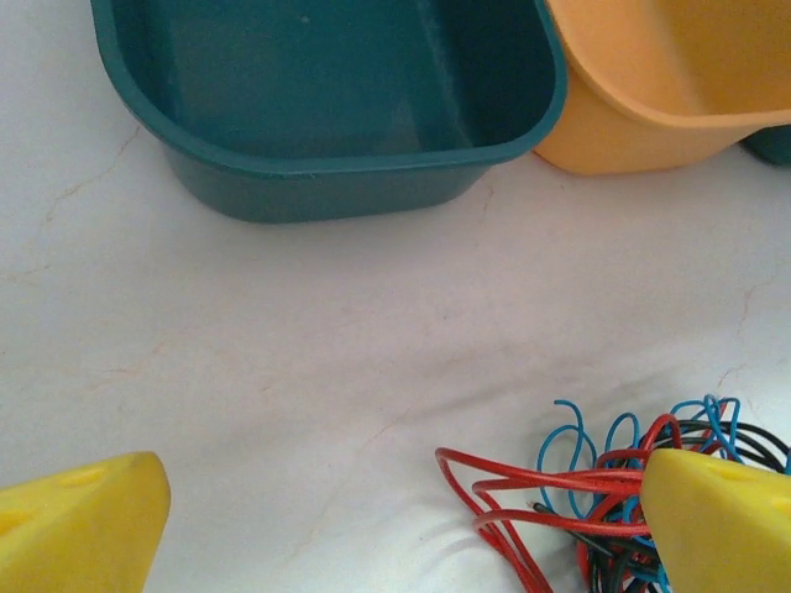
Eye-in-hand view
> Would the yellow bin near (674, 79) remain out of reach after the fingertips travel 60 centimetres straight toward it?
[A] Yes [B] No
B
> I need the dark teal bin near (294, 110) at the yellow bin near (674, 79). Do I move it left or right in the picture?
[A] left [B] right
B
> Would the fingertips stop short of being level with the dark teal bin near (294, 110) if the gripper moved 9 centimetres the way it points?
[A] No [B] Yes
B
